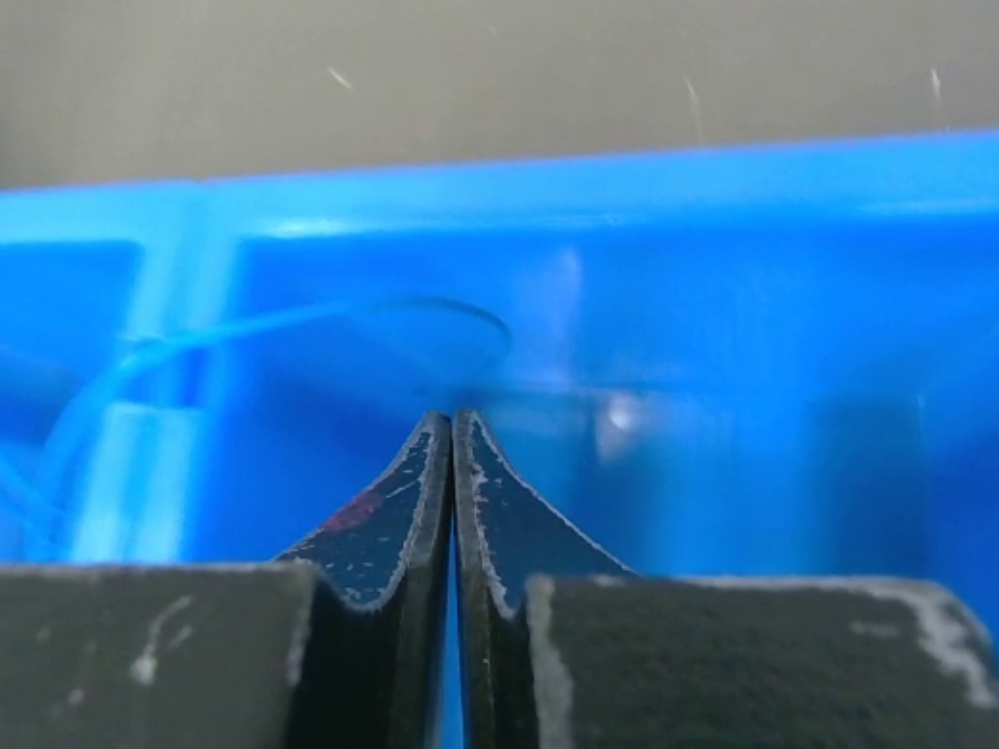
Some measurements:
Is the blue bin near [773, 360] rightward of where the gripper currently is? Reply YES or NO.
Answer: YES.
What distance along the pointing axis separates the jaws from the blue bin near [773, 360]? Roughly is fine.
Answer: 2 centimeters along the approach axis.
